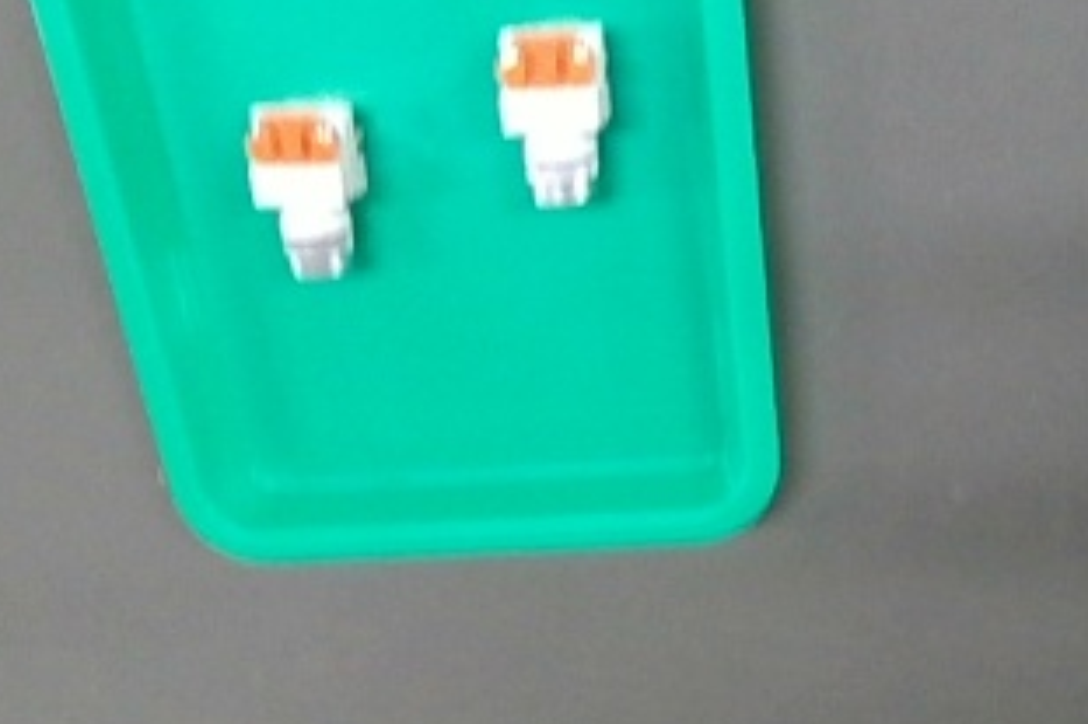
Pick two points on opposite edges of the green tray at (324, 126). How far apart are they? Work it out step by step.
Physical size ≈ 26.3 cm
Endpoints: (74, 146), (747, 95)
Size in the image = √((747 − 74)² + (146 − 95)²) = 675 px
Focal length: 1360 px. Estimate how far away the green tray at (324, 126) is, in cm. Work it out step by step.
Depth = focal length × physical size ÷ size in the image = 1360 × 26.3 ÷ 675 = 53.0 cm
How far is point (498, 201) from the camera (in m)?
0.542
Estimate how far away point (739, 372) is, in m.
0.531
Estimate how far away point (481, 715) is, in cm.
65.4
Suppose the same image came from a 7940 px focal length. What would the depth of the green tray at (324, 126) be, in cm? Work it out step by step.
Depth = focal length × physical size ÷ size in the image = 7940 × 26.3 ÷ 675 = 309.4 cm
